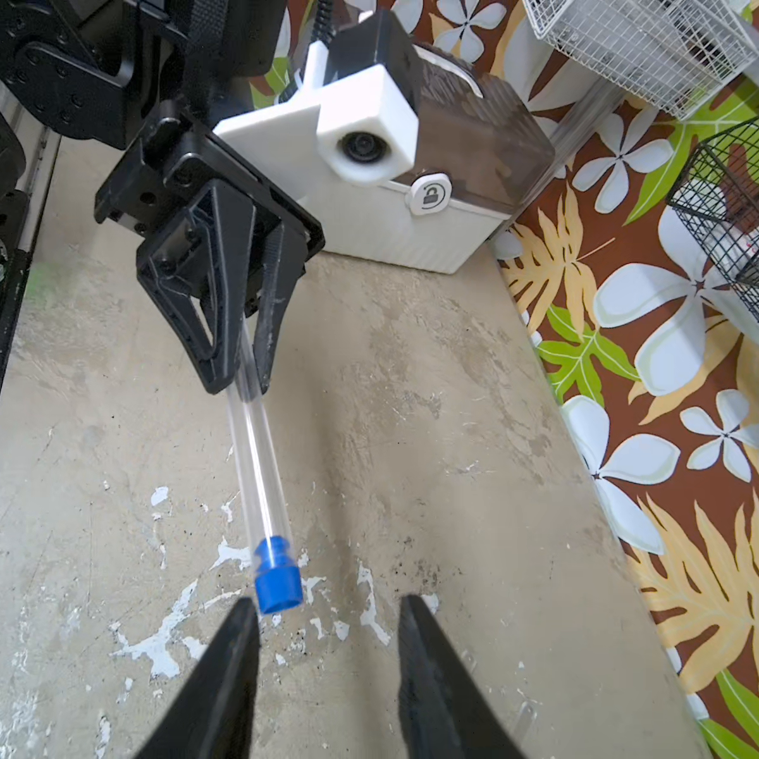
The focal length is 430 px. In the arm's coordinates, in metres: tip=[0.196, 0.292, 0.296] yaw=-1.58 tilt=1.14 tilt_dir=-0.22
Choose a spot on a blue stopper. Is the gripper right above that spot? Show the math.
Blue stopper: at (277, 573)
Where the gripper would land: (163, 683)
Gap right in the image ≈ 0.000 m
Gap up in the image ≈ 0.017 m
Image right, in the arm's axes = (cos(yaw), sin(yaw)) = (cos(-1.58), sin(-1.58)) = (-0.009, -1.000)
Image up, in the arm's axes = (-sin(yaw), cos(yaw)) = (1.000, -0.009)
Move = gap right × image right + gap up × image up = 0.000 × (-0.009, -1.000) + 0.017 × (1.000, -0.009) = (0.017, 0.000) m
Target = tip + move = (0.196, 0.292) + (0.017, 0.000) = (0.213, 0.292) m
Distance to move = √(0.017² + 0.000²) = 0.017 m
Lined up (within 0.02 m)? 0.017 < 0.02, so yes
